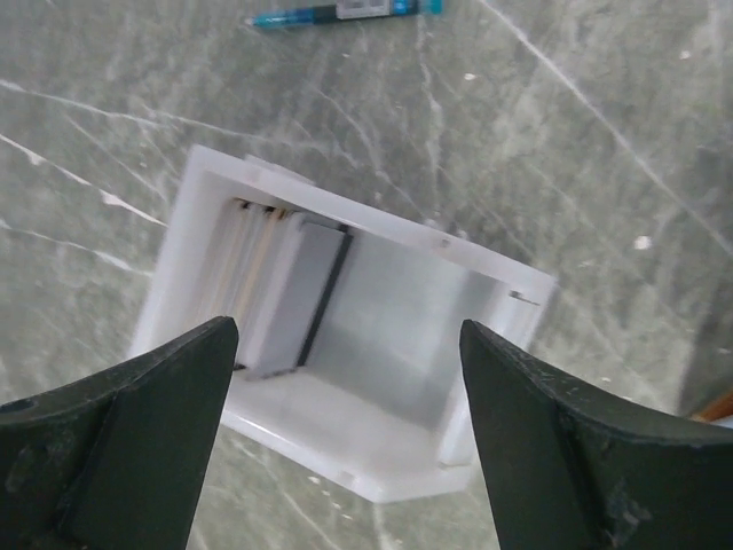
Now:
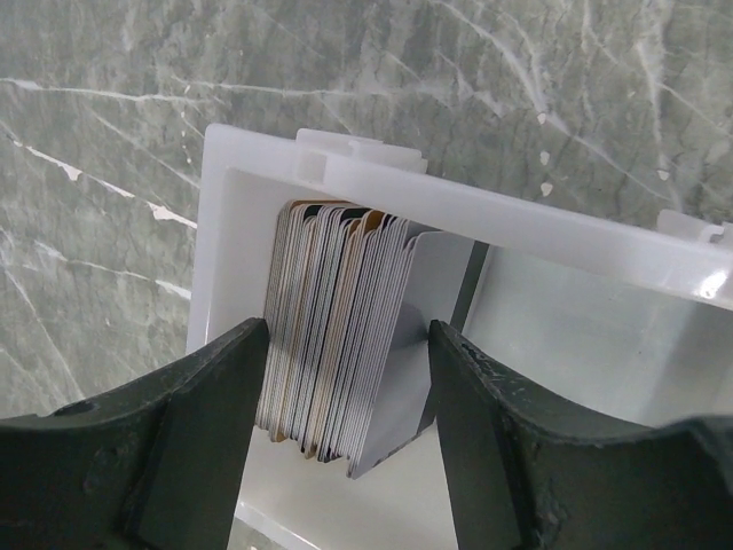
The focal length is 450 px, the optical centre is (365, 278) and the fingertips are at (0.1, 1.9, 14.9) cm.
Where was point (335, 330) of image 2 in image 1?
[251, 278]
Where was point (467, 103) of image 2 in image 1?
[338, 158]
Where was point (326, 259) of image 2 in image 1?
[251, 233]
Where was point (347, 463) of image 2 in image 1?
[246, 372]
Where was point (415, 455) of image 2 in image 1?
[294, 381]
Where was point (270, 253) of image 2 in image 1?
[213, 229]
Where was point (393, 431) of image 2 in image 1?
[278, 358]
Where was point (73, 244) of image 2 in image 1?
[21, 216]
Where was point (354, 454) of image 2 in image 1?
[251, 365]
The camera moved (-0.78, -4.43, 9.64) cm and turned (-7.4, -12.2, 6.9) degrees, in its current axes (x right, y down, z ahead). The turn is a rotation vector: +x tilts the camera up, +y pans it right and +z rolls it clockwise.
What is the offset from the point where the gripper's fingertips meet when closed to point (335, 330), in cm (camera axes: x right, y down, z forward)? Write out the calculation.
In image 1: (251, 278)
Lens distortion: small
Corrected for the turn = (251, 278) rotated by (7.4, 12.2, -6.9) degrees = (346, 228)
Parallax in y = 228 − 330 = -102 px
Pixels from centre = 228 − 278 = -50 px
Depth = (focal length × move down − pixels from centre × move ahead) ÷ parallax = (450 × (-4.43) − (-50) × 9.64) ÷ (-102) = (-1993.5 − (-482)) ÷ (-102) = -1511.5 ÷ (-102) = 14.8 cm
Right of the camera = (x − centre x) × depth ÷ focal length = (335 − 365) × 14.8 ÷ 450 = -1.0 cm
Down from the camera = (y − centre y) × depth ÷ focal length = (330 − 278) × 14.8 ÷ 450 = 1.7 cm
Offset = (right, down, depth) − fingertips = (-1.0, 1.7, 14.8) − (0.1, 1.9, 14.9) = (-1.1, -0.2, -0.1) cm
Would closing now pinch that exact spot? yes
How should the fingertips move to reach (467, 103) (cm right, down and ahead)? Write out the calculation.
In image 1: (338, 158)
Lens distortion: small
Corrected for the turn = (338, 158) rotated by (7.4, 12.2, -6.9) degrees = (417, 91)
Parallax in x = 417 − 467 = -50 px
Pixels from centre = 417 − 365 = 52 px
Depth = (focal length × move right − pixels from centre × move ahead) ÷ parallax = (450 × (-0.78) − 52 × 9.64) ÷ (-50) = (-351 − 501.28) ÷ (-50) = -852.28 ÷ (-50) = 17.0 cm
Right of the camera = (x − centre x) × depth ÷ focal length = (467 − 365) × 17.0 ÷ 450 = 3.9 cm
Down from the camera = (y − centre y) × depth ÷ focal length = (103 − 278) × 17.0 ÷ 450 = -6.6 cm
Offset = (right, down, depth) − fingertips = (3.9, -6.6, 17.0) − (0.1, 1.9, 14.9) = (3.8, -8.5, 2.1) cm
Would closing now pinch that exact spot? no
